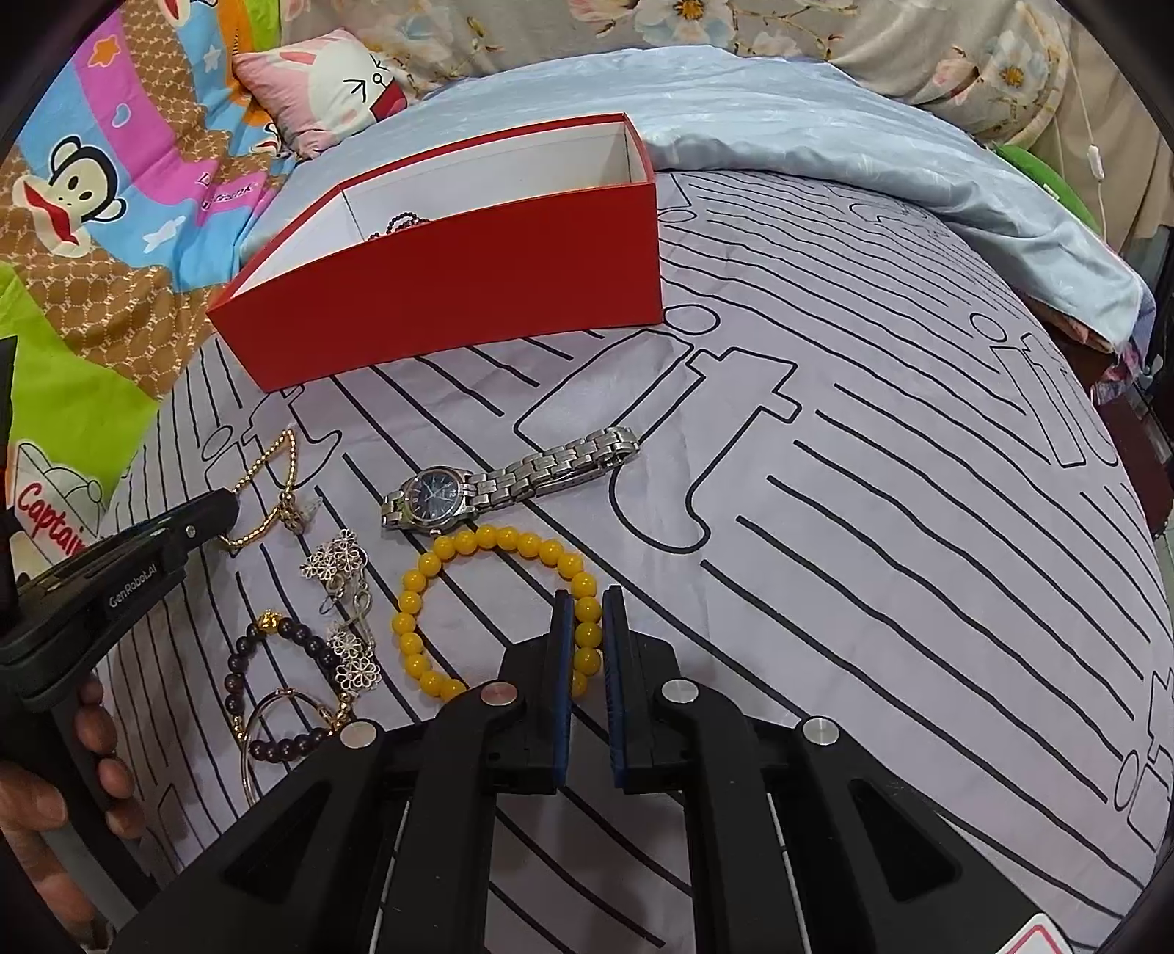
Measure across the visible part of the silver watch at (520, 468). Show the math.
Physical span ≈ 9.1 cm
Endpoints: (382, 522), (628, 428)
Apparent span = sqrt((628 - 382)^2 + (522 - 428)^2) = 263 px
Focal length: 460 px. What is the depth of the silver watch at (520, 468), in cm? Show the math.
Distance = focal length * physical span / apparent span = 460 * 9.1 / 263 = 15.9 cm
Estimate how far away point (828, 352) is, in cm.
16.6
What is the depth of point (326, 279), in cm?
15.5
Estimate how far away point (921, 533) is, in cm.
12.0
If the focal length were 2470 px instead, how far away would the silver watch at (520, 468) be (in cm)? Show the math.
Distance = focal length * physical span / apparent span = 2470 * 9.1 / 263 = 85.5 cm
